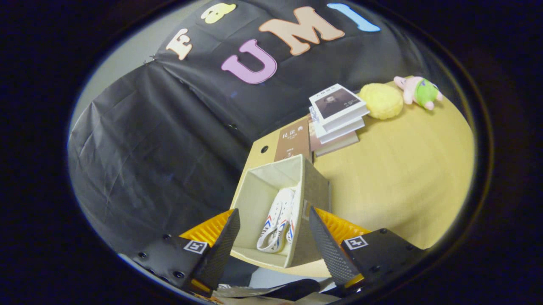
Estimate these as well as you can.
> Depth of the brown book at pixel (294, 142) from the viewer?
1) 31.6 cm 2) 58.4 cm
2
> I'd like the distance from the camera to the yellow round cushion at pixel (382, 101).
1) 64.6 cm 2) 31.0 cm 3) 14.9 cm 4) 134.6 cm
2
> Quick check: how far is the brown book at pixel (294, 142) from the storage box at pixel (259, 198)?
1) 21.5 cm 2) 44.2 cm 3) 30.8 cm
3
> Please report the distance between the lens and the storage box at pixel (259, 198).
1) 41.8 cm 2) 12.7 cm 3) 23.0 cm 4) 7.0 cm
1
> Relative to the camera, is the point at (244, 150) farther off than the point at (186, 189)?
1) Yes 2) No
1
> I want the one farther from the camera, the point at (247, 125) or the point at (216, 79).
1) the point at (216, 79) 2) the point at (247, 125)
2
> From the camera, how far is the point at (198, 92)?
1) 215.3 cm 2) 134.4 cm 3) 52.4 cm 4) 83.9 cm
4
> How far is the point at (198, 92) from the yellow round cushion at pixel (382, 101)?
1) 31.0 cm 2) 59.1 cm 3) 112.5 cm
3
